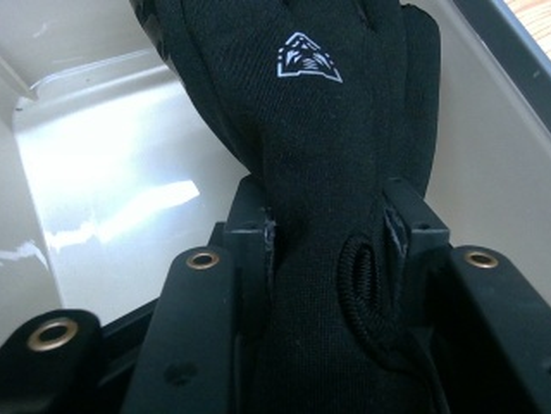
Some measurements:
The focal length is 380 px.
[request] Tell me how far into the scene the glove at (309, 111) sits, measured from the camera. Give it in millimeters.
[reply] 92mm.
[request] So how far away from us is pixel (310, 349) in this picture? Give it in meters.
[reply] 0.078m.
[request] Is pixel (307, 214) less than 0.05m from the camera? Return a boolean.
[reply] False
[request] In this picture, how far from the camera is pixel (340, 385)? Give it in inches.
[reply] 3.0in.
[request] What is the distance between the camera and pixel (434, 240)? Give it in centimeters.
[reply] 8.0cm.
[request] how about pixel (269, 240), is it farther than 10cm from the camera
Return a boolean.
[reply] False
